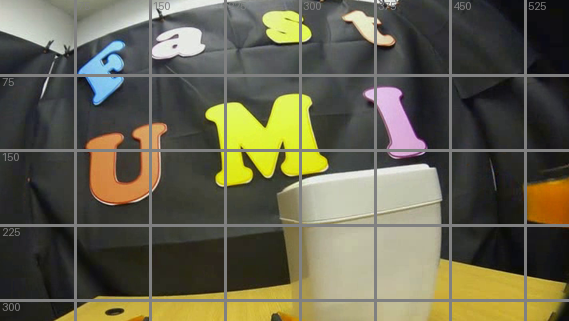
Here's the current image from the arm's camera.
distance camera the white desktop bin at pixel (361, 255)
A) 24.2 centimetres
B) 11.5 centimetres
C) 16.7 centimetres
A) 24.2 centimetres
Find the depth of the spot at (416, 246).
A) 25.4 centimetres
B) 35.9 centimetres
A) 25.4 centimetres
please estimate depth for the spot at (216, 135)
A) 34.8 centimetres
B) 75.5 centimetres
B) 75.5 centimetres
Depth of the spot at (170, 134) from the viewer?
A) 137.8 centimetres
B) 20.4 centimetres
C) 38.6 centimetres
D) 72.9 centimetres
D) 72.9 centimetres
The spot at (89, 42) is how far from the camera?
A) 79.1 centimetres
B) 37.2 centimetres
A) 79.1 centimetres
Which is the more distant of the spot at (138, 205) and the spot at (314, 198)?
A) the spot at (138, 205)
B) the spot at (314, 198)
A) the spot at (138, 205)
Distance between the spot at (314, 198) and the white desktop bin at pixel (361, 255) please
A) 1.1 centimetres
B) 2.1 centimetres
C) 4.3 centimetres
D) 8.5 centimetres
D) 8.5 centimetres
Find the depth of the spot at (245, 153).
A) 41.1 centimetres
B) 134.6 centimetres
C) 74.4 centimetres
C) 74.4 centimetres
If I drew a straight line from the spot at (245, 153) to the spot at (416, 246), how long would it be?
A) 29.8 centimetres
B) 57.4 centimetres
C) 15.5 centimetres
B) 57.4 centimetres
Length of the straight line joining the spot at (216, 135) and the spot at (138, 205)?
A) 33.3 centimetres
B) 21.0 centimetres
A) 33.3 centimetres
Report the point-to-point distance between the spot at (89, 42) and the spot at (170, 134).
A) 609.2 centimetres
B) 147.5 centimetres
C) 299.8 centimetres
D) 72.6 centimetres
D) 72.6 centimetres
